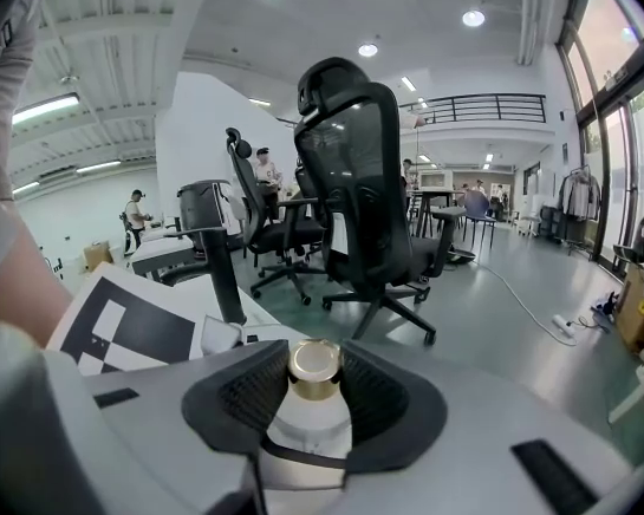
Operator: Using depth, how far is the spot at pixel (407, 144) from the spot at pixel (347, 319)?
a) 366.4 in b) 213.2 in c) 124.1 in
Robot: b) 213.2 in
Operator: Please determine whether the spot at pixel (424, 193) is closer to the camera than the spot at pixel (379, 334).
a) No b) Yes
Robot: a) No
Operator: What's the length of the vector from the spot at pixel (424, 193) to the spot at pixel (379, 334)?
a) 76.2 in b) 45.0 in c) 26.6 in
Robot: a) 76.2 in
